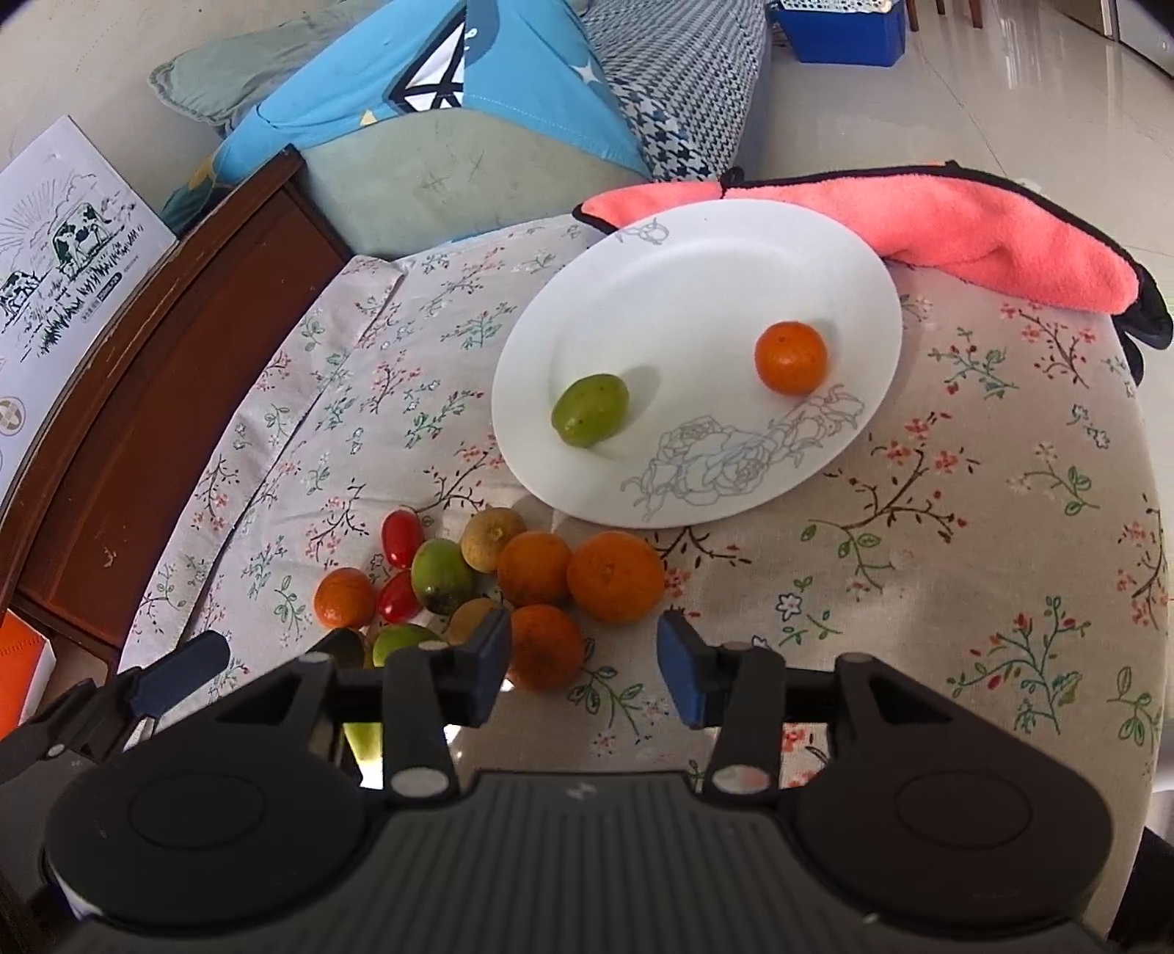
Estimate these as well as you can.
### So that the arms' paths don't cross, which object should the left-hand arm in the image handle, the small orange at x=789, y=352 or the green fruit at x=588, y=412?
the green fruit

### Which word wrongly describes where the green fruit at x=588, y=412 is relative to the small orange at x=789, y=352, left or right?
right

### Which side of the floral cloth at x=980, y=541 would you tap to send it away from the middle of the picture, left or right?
left

